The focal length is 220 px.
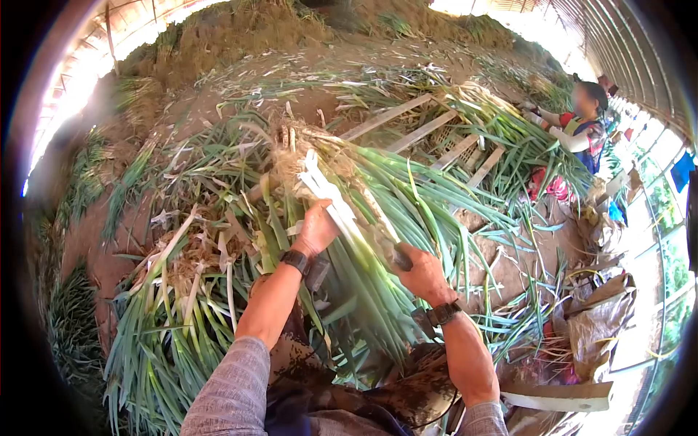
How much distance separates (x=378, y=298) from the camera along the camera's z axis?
57.0cm

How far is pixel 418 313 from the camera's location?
0.404 m

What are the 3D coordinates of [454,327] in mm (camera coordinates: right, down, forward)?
(164, 193, 353)

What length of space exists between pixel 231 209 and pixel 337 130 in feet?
2.868

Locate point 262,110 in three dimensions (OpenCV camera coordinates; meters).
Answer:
(-0.760, -0.833, 1.390)

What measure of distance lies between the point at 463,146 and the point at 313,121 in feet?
3.176

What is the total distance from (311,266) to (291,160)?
0.759 ft

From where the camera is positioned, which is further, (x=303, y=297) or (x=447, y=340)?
(x=303, y=297)

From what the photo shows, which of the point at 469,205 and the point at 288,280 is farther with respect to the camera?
the point at 469,205

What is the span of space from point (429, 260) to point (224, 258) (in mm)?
802

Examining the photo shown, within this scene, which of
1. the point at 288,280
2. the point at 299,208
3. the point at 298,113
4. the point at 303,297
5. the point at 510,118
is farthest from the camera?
the point at 298,113

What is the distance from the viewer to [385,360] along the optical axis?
69.7 centimetres

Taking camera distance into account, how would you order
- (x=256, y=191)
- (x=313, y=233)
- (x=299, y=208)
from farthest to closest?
1. (x=256, y=191)
2. (x=299, y=208)
3. (x=313, y=233)

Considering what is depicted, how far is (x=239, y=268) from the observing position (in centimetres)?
87.4

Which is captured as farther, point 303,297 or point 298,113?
point 298,113

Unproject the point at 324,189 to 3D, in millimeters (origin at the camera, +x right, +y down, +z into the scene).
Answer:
(-89, -72, 490)

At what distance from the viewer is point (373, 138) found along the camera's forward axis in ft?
4.356

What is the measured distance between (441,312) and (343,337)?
317 millimetres

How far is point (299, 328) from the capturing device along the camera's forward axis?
462 mm

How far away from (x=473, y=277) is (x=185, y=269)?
1287 millimetres

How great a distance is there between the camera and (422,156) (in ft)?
4.295

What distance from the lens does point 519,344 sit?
80.2cm

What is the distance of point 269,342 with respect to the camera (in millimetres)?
332
